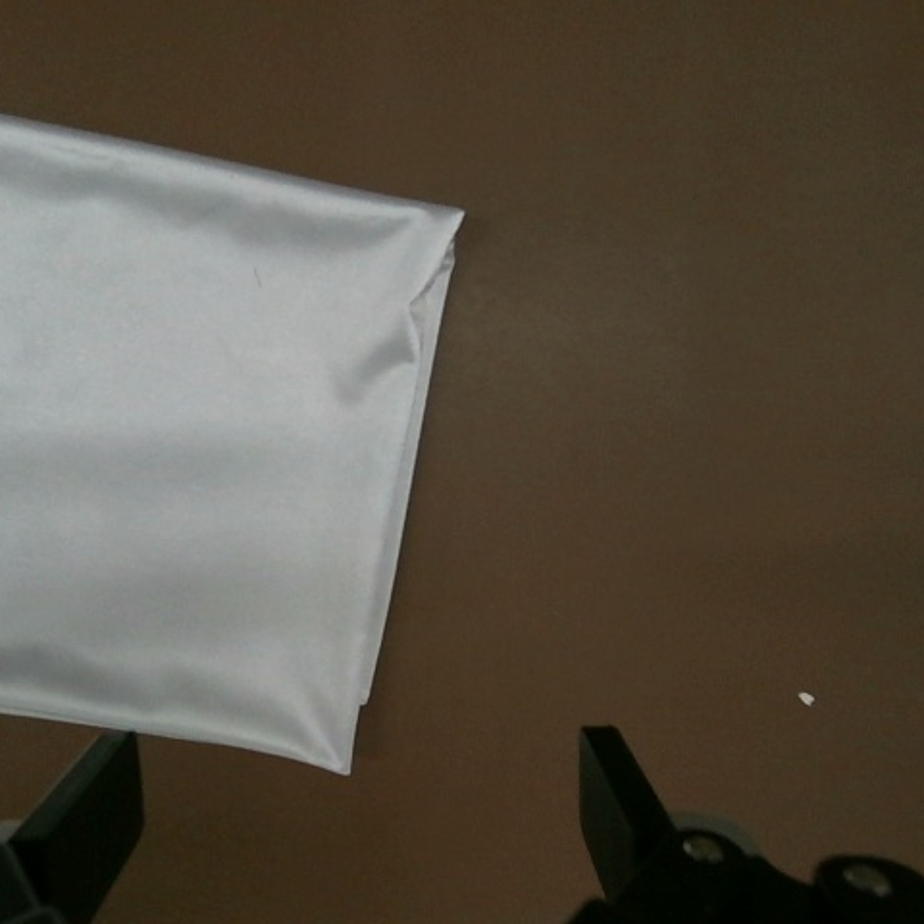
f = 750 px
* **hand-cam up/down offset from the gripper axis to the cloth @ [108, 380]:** 7.7 cm up
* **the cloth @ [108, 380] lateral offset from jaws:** 16.5 cm left
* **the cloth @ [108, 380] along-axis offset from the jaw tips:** 28.8 cm
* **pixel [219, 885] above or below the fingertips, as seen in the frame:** below
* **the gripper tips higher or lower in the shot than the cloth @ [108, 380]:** lower
